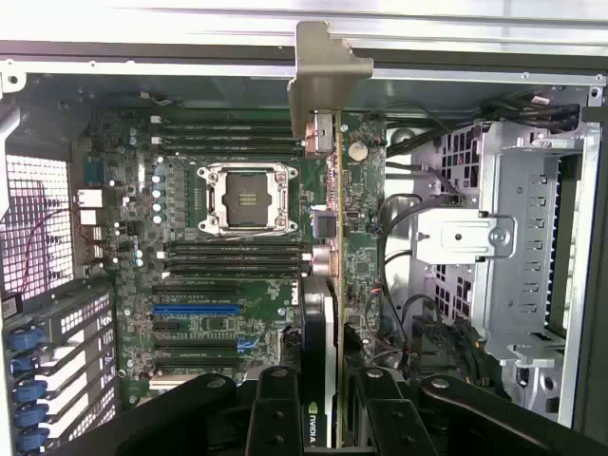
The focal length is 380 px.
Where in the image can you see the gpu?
[334,237]

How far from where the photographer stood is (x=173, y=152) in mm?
397

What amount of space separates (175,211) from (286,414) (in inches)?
13.92

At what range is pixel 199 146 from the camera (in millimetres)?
397

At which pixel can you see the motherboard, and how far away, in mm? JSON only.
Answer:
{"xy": [237, 199], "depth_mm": 405}

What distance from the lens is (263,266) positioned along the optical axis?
1.348 feet

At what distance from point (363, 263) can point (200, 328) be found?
0.194 metres

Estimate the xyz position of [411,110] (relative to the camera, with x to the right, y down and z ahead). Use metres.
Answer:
(0.111, -0.125, 0.381)

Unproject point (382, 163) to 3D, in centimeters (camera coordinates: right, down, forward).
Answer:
(8.3, -7.1, 39.0)

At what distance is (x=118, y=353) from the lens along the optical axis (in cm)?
42.0

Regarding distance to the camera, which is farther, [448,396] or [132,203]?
[132,203]

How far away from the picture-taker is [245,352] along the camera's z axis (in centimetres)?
42.0

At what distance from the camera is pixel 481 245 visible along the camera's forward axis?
394mm

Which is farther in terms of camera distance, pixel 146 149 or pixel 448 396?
pixel 146 149

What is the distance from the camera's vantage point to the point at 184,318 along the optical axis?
0.415 meters

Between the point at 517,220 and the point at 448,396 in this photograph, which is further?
the point at 517,220

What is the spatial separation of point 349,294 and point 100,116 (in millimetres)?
321

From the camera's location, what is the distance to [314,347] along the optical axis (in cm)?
12.8

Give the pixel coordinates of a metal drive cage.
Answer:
(511, 235)

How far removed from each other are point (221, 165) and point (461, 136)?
25.4cm
